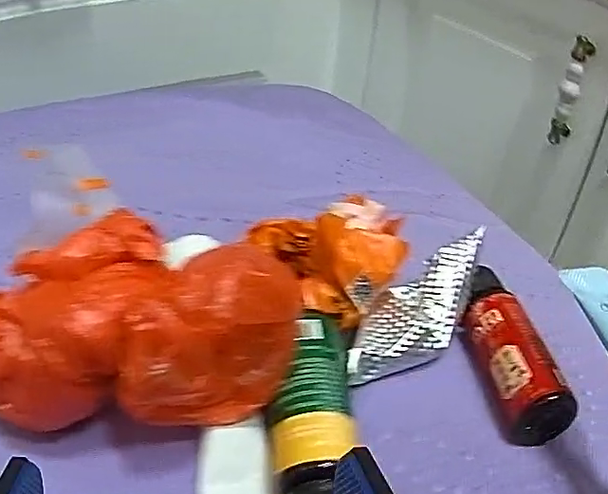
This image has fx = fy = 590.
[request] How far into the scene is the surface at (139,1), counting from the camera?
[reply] 59 centimetres.
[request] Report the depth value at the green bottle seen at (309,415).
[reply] 15 centimetres.
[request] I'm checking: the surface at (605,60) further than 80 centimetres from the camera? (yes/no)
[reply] No.
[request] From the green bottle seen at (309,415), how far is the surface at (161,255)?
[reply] 6 centimetres.
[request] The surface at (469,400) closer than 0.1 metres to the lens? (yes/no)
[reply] No.
